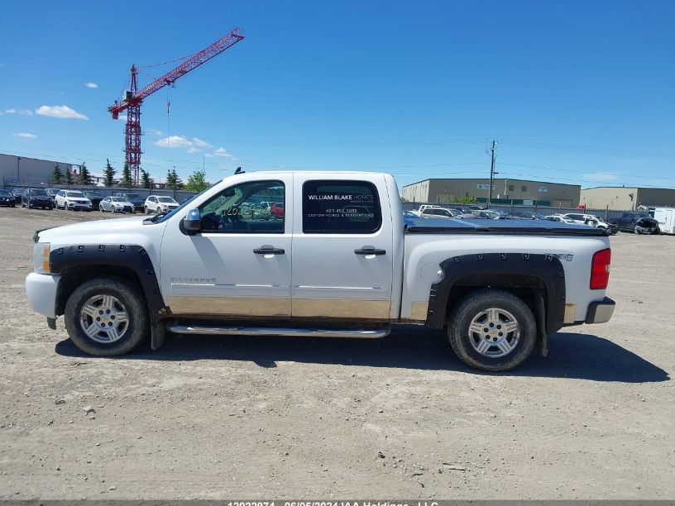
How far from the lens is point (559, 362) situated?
5.57 meters

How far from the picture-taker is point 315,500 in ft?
9.62

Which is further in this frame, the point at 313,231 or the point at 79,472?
the point at 313,231

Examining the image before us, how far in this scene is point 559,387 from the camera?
4.80 metres

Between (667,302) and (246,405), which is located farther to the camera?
(667,302)

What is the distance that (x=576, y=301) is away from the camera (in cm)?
497

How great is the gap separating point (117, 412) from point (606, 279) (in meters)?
4.66

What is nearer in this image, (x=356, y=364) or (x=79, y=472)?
(x=79, y=472)

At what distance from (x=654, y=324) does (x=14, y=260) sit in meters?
13.2

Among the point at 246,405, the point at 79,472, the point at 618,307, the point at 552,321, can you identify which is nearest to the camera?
the point at 79,472

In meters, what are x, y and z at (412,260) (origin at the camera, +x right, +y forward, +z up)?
(0.74, 4.97, -0.07)

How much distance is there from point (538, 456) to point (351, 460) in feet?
4.27

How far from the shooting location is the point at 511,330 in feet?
16.6

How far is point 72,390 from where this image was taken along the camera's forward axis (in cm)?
435

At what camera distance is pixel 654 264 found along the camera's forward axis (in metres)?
17.0

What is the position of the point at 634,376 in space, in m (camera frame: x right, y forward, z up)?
(3.05, 5.20, -1.27)

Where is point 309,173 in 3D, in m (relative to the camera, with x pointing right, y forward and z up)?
(-0.28, 5.18, 0.82)

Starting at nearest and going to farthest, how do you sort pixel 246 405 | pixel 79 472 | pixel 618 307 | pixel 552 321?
pixel 79 472, pixel 246 405, pixel 552 321, pixel 618 307

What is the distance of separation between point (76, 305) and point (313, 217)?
101 inches

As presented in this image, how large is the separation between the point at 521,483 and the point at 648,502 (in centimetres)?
72

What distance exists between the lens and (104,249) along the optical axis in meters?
5.02

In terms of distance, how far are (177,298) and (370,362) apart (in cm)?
209

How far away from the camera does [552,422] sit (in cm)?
405
